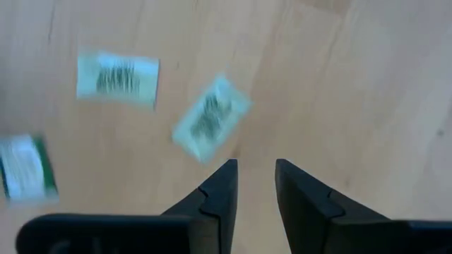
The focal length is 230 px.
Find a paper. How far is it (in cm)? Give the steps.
Location: (203, 130)
Edges: (186, 150), (235, 89)
Size in pixels = sqrt((235 - 186)^2 + (150 - 89)^2) = 78 px
Actual size: about 6.0 cm
Depth = focal length * actual size / size in pixels = 230 * 6.0 / 78 = 17.7 cm
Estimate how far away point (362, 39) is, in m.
0.162
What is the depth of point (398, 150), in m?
0.171
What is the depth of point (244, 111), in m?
0.173
